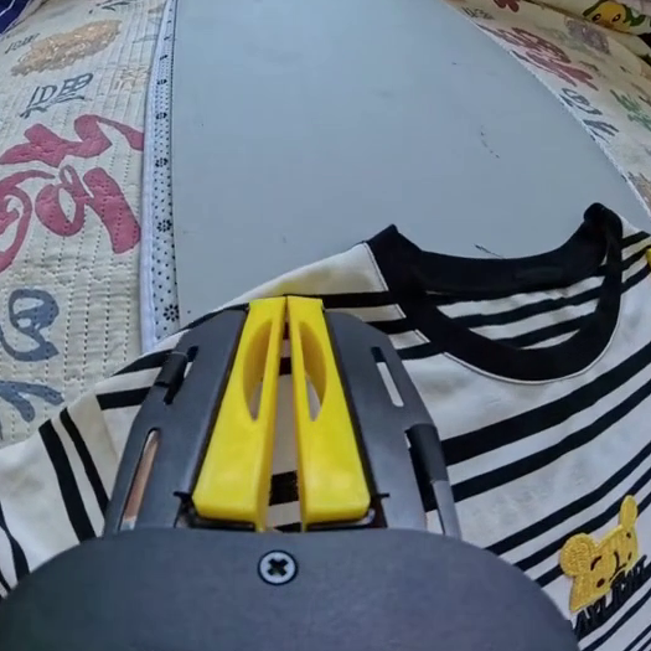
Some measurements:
So how far is the spot at [109, 75] from the spot at [527, 170] (centimetres)? Round it. Tell me briefly.
That's roughly 51 centimetres.
How far from the camera would you say the spot at [326, 117] is (centimetres)? Round it. Tell me briefly.
29 centimetres or so.
Say the depth of the spot at [499, 413]. (Unit: centimetres) Round it. Tell me briefly.
20 centimetres from the camera.
Where along the depth axis is the spot at [109, 75], counting from the camera (centimetres)? Round it. Tell me briefly.
Depth: 32 centimetres.
Report the depth difference of the spot at [300, 30] with respect to the spot at [21, 404]. (Unit: centimetres) Round it. Tell me briefly.
About 18 centimetres.
Tell me the distance from the viewpoint to the spot at [527, 170]. (Unit: centimetres) Round it. Tell me briefly.
Somewhere near 29 centimetres.
